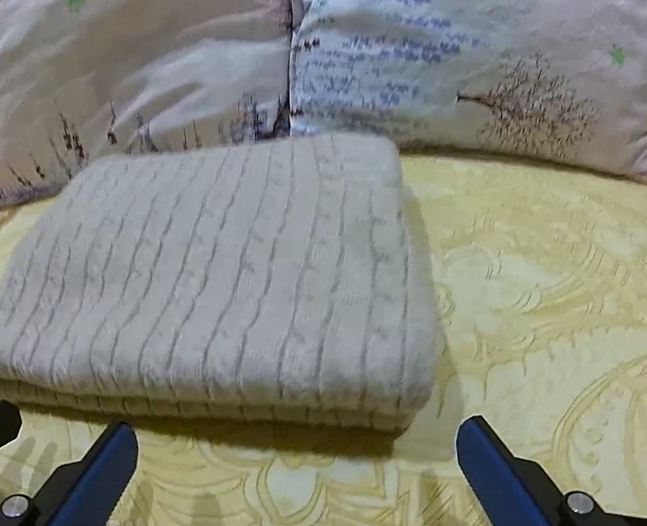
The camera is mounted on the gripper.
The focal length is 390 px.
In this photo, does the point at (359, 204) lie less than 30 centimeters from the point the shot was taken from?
Yep
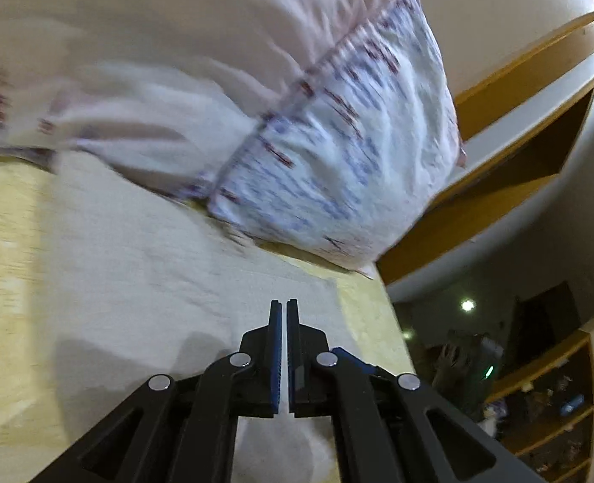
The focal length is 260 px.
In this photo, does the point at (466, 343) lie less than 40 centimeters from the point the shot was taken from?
Yep
